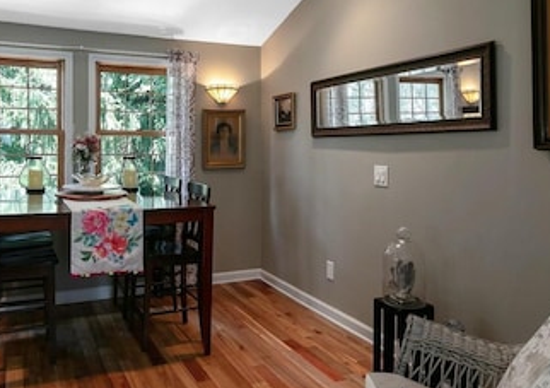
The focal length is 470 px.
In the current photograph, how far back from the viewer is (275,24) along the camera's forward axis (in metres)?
3.98

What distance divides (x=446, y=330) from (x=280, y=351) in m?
1.40

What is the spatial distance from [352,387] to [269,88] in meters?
2.57

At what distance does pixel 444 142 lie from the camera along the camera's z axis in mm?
2613

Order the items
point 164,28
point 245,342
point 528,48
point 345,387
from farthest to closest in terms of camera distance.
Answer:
point 164,28 → point 245,342 → point 345,387 → point 528,48

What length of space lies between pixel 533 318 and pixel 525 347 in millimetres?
798

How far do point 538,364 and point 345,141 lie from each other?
2068mm

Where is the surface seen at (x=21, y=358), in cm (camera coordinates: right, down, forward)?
(-153, 97, 275)

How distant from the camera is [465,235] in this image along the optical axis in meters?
2.56

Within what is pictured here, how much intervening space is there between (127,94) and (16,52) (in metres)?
0.93

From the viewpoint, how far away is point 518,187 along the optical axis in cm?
228

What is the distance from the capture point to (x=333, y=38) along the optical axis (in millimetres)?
3340

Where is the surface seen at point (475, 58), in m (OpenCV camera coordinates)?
(0.97, -0.68, 2.38)

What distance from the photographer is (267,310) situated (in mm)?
3726

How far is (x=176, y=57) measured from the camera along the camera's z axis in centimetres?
385

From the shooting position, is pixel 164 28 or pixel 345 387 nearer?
pixel 345 387

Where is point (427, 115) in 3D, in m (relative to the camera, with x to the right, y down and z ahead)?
(0.82, -0.45, 2.67)

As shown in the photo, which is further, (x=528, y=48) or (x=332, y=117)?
(x=332, y=117)

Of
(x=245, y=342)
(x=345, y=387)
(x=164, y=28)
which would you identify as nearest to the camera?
(x=345, y=387)

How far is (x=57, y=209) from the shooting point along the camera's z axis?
2.51m

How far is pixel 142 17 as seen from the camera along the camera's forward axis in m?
3.57

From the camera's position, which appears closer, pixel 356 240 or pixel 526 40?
pixel 526 40

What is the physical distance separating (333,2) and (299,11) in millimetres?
455
